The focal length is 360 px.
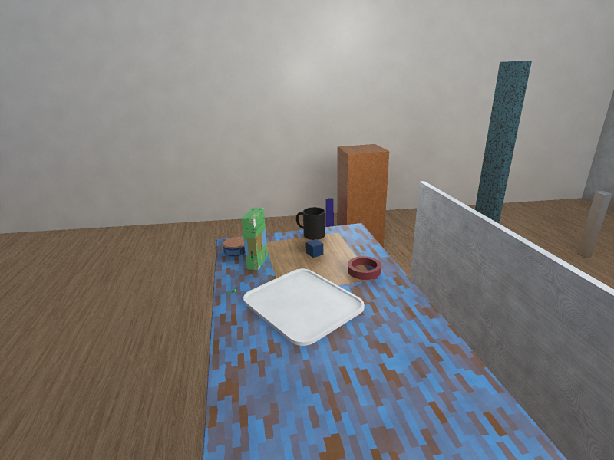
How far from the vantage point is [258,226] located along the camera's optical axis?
1098mm

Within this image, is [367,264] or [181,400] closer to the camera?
[367,264]

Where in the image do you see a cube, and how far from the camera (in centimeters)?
(315,248), 117.3 centimeters

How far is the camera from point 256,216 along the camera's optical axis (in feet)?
3.543

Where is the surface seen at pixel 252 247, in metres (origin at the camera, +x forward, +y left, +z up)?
(1.092, 0.163, -0.052)

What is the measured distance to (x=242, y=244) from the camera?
121.1 cm

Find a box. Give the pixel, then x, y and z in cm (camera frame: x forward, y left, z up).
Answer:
(255, 238), at (107.7, 15.4, -2.4)

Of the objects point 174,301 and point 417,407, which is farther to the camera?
point 174,301

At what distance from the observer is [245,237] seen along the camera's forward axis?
1.083 m

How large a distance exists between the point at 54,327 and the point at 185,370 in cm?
104.0

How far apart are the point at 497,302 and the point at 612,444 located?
387mm

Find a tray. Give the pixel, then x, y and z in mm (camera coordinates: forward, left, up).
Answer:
[303,306], at (942, 9, -199)

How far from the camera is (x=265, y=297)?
3.223 ft

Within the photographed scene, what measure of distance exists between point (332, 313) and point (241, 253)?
1.429ft

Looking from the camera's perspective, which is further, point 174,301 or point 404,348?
point 174,301

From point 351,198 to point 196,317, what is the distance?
1.432 metres

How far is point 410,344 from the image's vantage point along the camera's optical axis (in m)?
0.806

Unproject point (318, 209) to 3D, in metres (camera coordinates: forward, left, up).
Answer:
(1.337, -0.041, 0.075)

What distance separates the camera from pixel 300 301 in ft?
3.153

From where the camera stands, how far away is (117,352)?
82.57 inches
